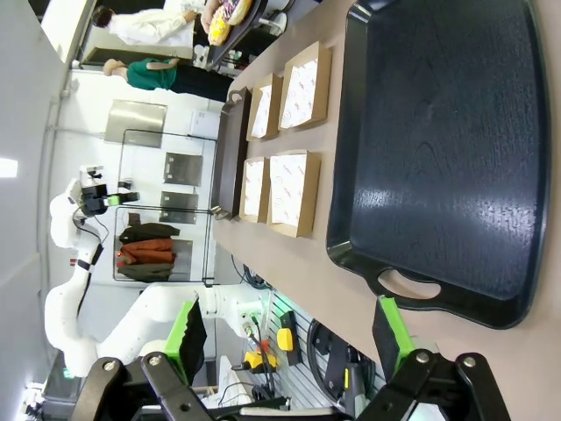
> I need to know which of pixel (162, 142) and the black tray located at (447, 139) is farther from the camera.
pixel (162, 142)
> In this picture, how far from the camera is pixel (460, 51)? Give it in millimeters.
260 millimeters
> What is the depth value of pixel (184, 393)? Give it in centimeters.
7.5 centimeters
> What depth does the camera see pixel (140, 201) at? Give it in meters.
3.751 meters
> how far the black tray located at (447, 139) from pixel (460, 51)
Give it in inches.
3.9 inches
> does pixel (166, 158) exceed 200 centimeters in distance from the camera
yep
